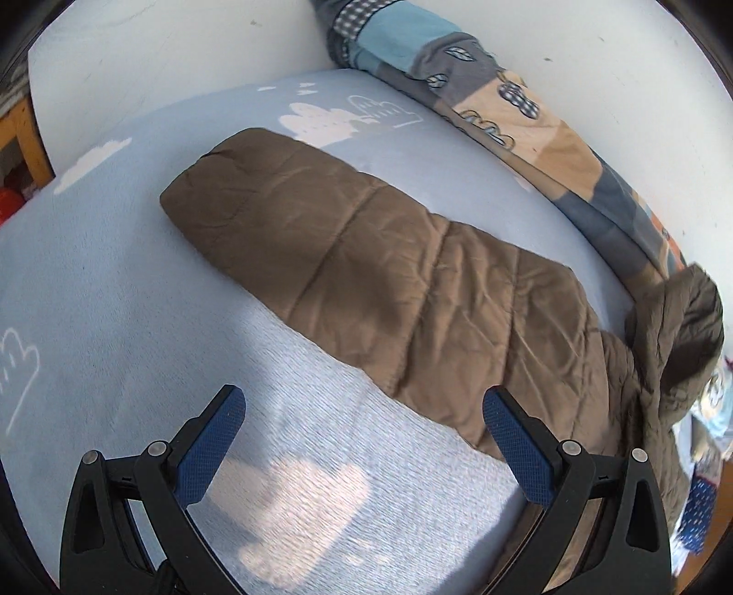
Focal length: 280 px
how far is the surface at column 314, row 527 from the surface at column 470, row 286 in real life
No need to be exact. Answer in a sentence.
The 3D distance between the surface at column 470, row 286 and the surface at column 314, row 527 comes to 20 centimetres.
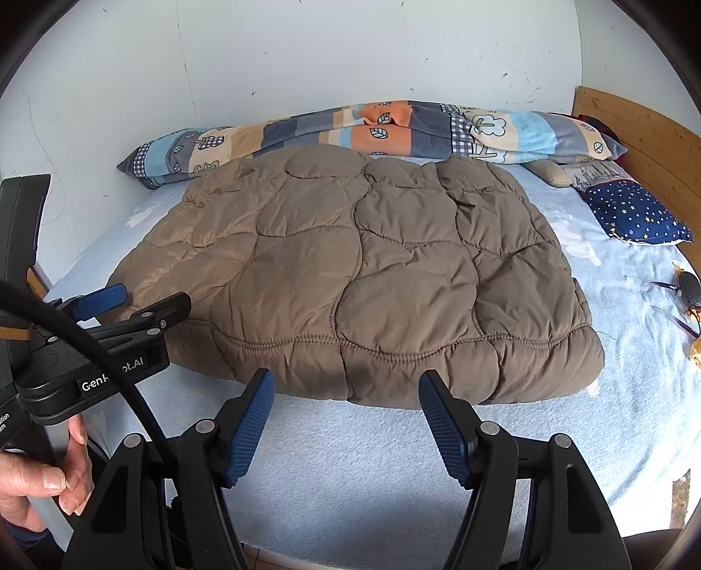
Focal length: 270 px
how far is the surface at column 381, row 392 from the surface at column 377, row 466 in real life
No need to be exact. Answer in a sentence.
The 3D distance between the surface at column 377, row 466 and the surface at column 381, row 392 comes to 7 centimetres.
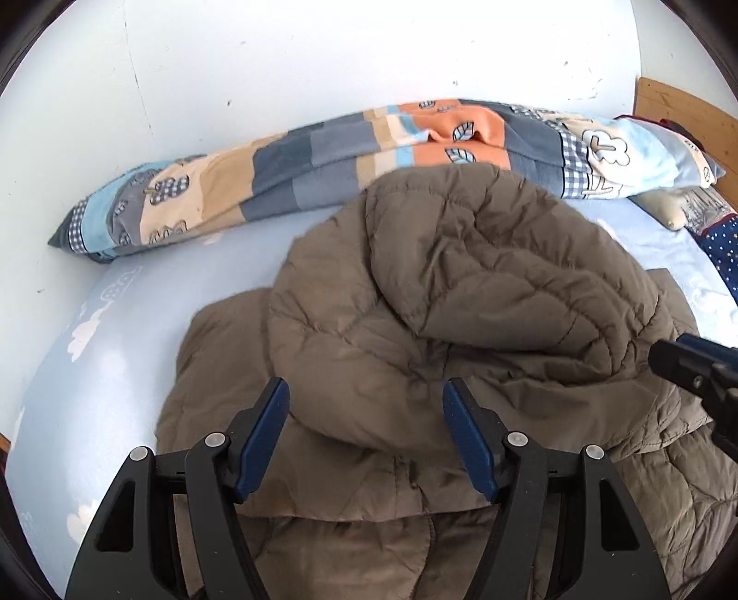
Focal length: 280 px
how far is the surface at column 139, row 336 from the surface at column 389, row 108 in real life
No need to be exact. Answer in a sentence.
The 3D distance between the surface at column 389, row 108 and the surface at column 139, row 336 comes to 79 centimetres.
